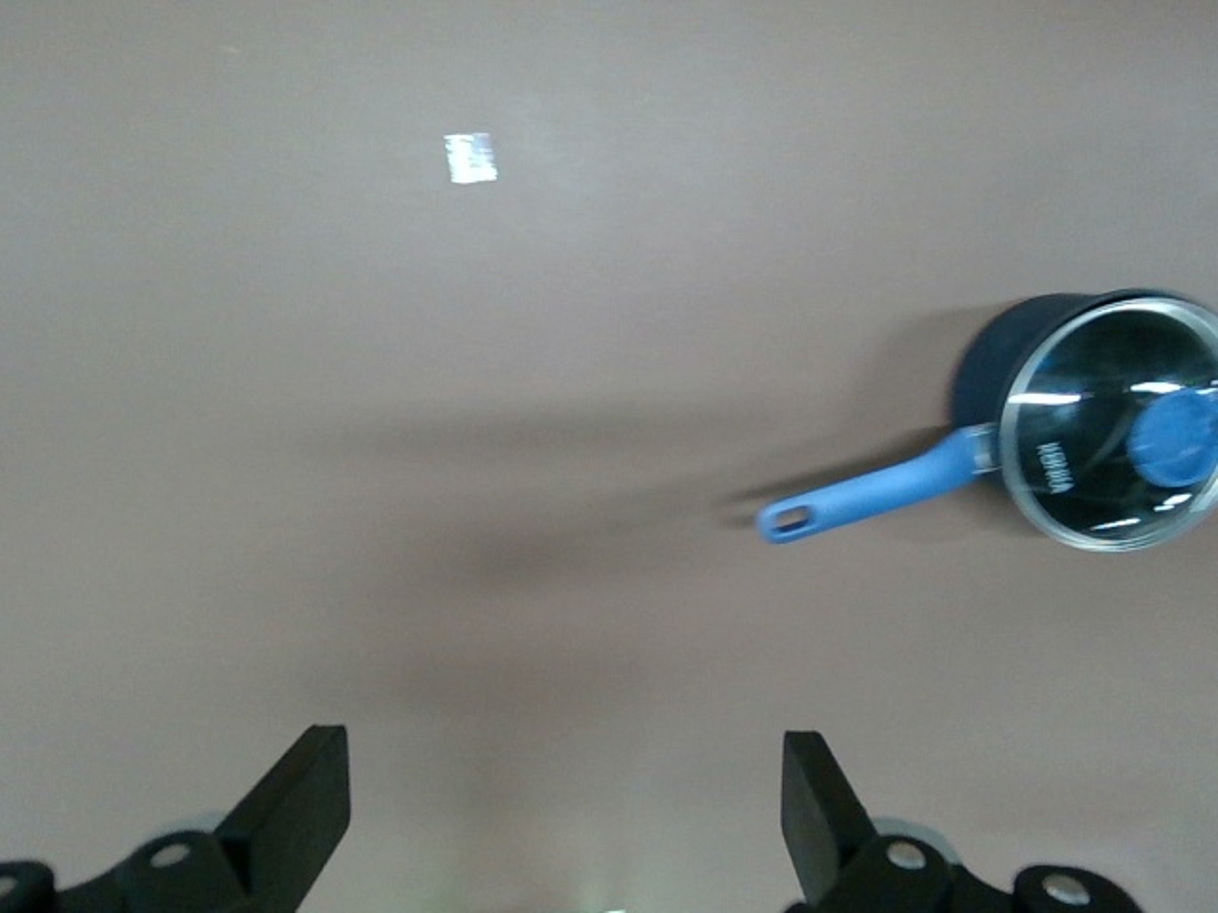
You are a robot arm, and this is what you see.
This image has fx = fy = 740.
Prompt: Without touching the camera, which way should the lid at (x=1110, y=413) be moved sideways so that it's centred horizontally in the frame?
(a) left
(b) right
Response: a

Prompt: Does the small white scrap at (x=471, y=153) have a width smaller than 2 cm?
(a) Yes
(b) No
Response: b

Prompt: The lid at (x=1110, y=413) is fixed in place; which horizontal direction should the small white scrap at (x=471, y=153) be shifted to reach it?
(a) right
(b) left
Response: a

Prompt: Down or up: in the picture, where is the small white scrap at (x=471, y=153) compared with the lid at (x=1110, y=413)?
(a) down
(b) up
Response: b

